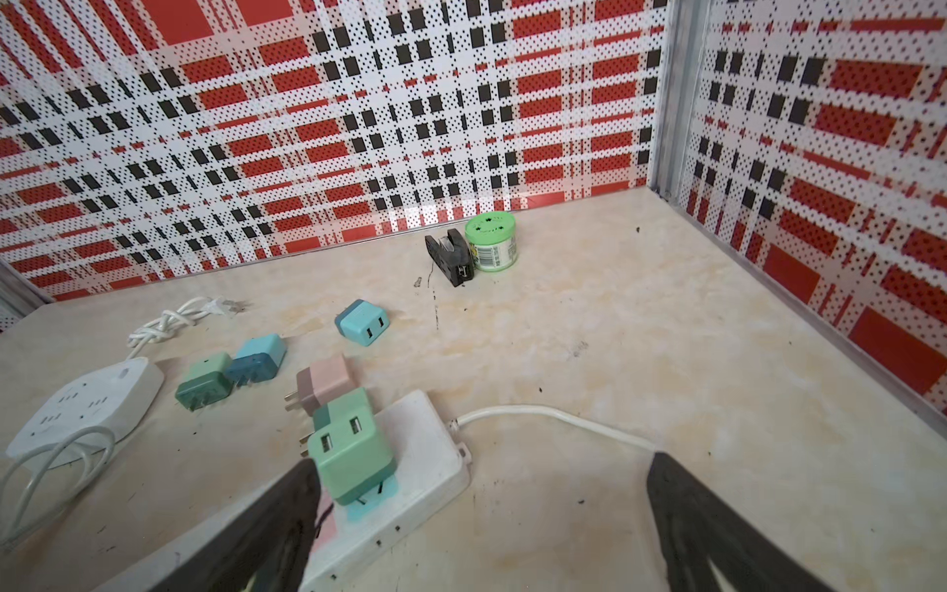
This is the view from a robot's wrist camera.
Q: How wide does the blue square socket block at column 360, row 323 measure in centimeters? Tell me briefly.
A: About 4.7 cm, judging by the image.
Q: the depth at the green plug at column 205, row 387 in centimeters? Answer in a sentence.
A: It's 33.8 cm away.
Q: From this vantage point, how far off is the blue square socket block at column 360, row 323 in centimeters? Tell me briefly.
A: 36.5 cm, roughly.
